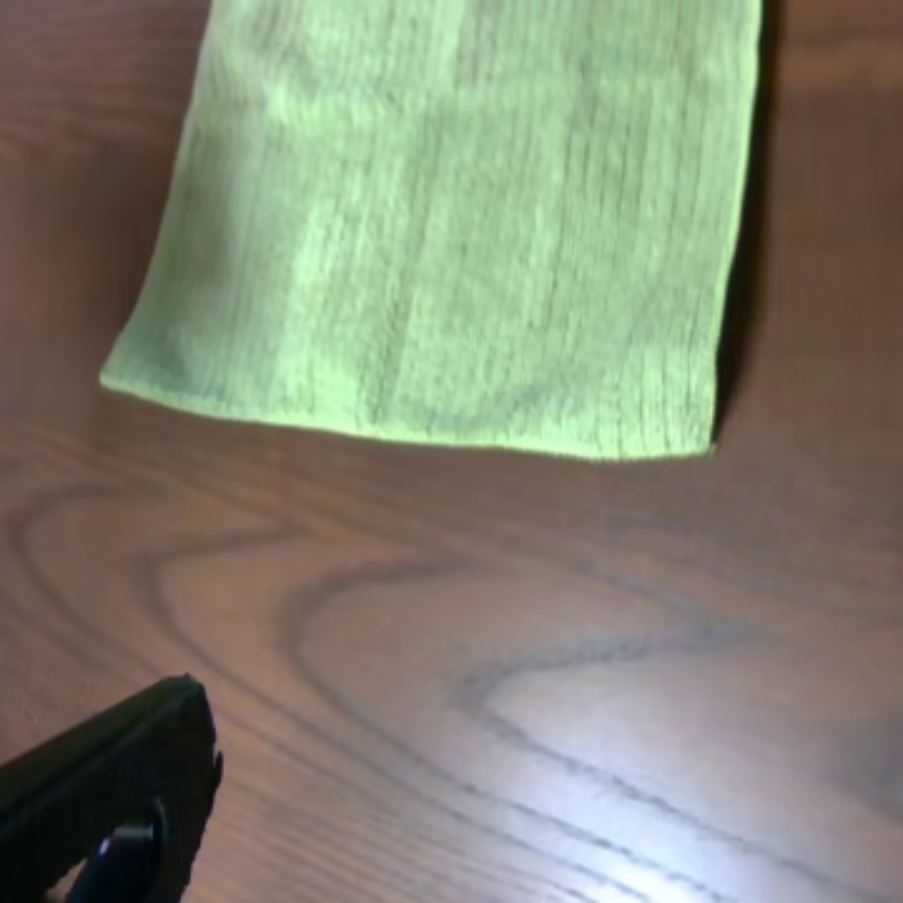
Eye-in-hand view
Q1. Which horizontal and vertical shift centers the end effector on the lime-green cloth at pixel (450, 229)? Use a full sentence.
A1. The sideways and vertical offset from the gripper's axis to the lime-green cloth at pixel (450, 229) is 2.1 in left and 0.6 in up.

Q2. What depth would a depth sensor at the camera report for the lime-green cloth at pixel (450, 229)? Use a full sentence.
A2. From the viewpoint of this photo, the lime-green cloth at pixel (450, 229) is 13.0 in away.

